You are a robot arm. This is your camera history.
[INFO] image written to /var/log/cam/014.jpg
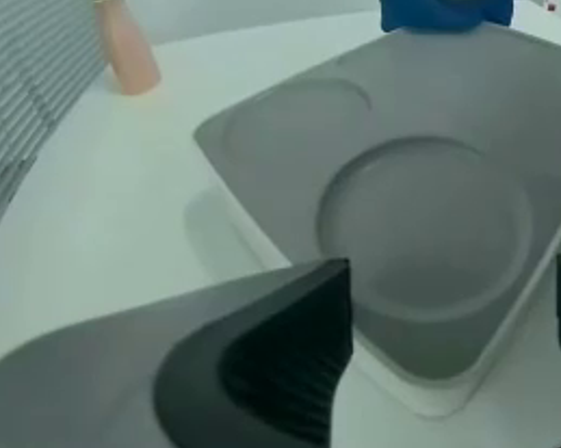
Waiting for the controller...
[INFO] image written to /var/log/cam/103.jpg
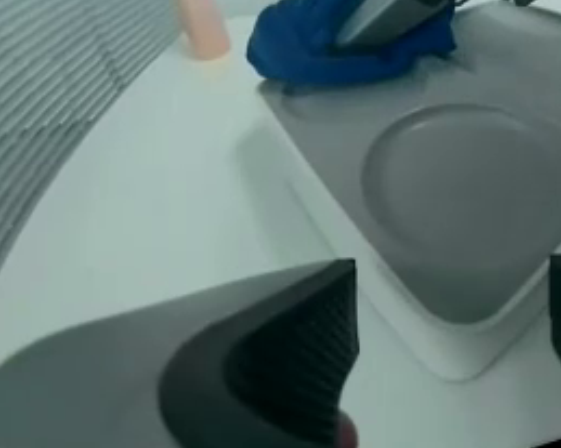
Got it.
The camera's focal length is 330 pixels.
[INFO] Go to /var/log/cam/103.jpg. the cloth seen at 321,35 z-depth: 17.2 centimeters.
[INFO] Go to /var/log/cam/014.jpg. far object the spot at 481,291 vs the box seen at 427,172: The box seen at 427,172.
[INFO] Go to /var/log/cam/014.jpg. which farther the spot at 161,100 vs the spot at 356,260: The spot at 161,100.
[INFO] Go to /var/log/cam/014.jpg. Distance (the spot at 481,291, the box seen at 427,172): 6.3 centimeters.
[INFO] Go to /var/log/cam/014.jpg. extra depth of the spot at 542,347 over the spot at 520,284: 5.3 centimeters.
